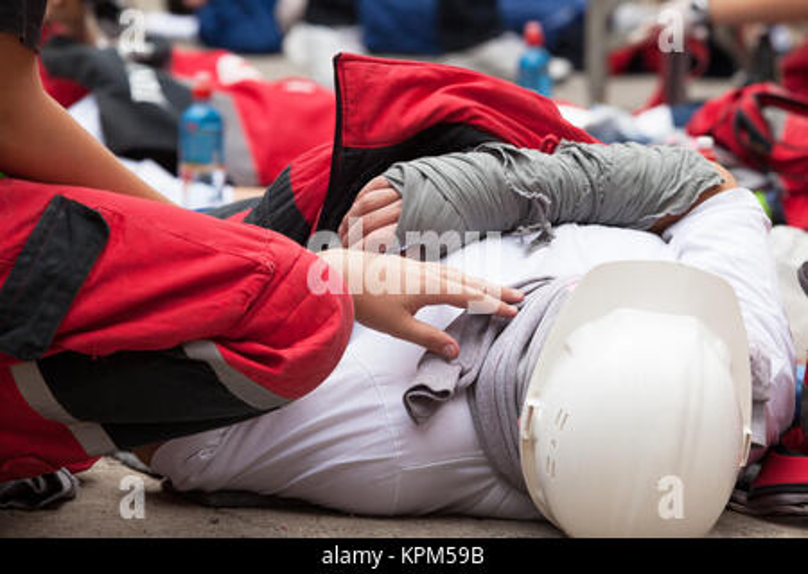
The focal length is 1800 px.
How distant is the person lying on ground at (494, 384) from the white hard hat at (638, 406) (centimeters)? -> approximately 17.4 centimeters
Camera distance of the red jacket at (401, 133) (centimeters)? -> approximately 197.8 centimeters
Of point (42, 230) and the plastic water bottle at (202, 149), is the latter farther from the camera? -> yes
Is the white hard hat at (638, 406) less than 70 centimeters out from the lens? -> no
